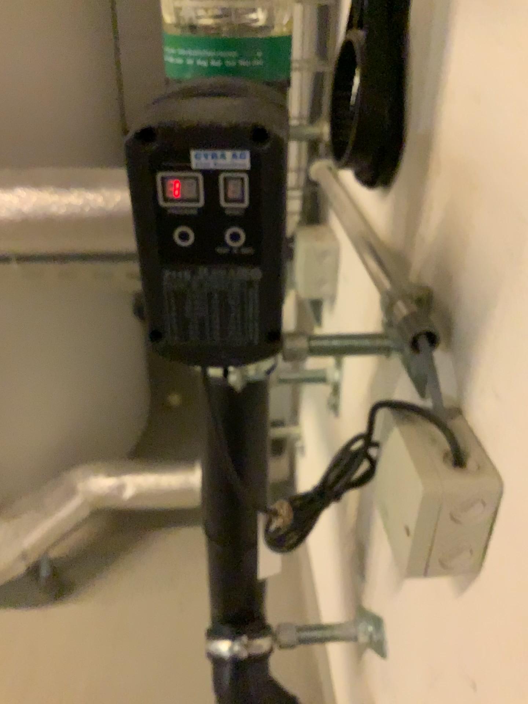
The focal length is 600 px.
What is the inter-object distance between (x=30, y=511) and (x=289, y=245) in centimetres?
101

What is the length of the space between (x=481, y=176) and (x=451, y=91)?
80mm

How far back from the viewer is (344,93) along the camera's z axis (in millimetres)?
625

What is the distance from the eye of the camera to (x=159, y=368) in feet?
5.37

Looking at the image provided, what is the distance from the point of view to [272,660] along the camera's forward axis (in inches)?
43.6

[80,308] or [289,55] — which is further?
[80,308]

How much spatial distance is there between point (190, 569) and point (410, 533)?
986mm

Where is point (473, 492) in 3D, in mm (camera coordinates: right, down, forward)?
(122, 86, 349)

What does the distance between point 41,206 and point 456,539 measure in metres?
0.62

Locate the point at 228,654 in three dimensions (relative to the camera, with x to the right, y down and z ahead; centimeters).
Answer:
(-4, 32, 62)

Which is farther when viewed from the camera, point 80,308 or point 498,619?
point 80,308

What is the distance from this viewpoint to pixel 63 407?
1294mm

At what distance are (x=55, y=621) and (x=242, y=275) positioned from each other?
108 cm

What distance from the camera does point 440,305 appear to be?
0.43 m

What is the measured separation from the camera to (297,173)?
0.78 m

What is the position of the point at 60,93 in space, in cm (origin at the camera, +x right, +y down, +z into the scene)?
(-36, -45, 107)

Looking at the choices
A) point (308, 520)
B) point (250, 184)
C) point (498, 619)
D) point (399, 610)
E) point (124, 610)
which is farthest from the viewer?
point (124, 610)

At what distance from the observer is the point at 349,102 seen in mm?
553

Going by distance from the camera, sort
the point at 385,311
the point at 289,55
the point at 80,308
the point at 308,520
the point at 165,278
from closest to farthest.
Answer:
the point at 165,278, the point at 289,55, the point at 308,520, the point at 385,311, the point at 80,308

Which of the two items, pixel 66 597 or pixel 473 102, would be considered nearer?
pixel 473 102

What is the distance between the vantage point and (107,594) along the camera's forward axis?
1.19m

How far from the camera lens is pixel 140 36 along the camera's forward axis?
1870 millimetres

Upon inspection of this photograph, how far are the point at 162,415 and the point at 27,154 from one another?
90 centimetres
